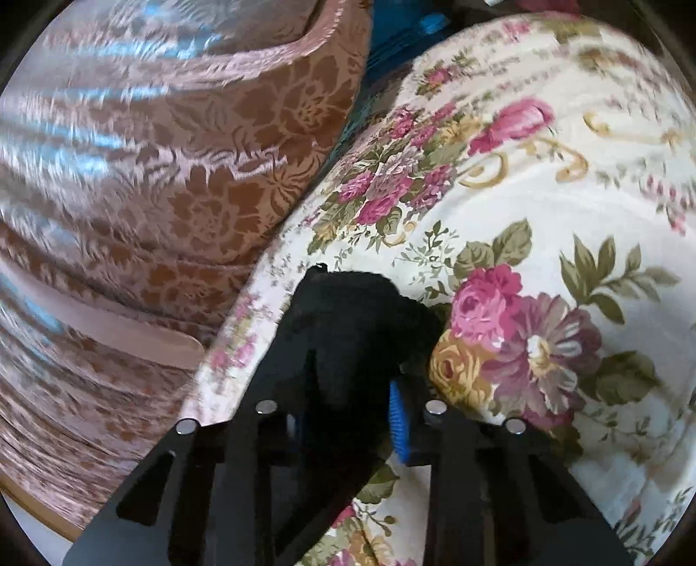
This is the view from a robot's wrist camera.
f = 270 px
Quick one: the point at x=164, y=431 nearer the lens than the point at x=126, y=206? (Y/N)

N.

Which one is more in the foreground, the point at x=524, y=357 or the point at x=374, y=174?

The point at x=524, y=357.

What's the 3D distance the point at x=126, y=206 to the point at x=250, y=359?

Approximately 0.371 meters.

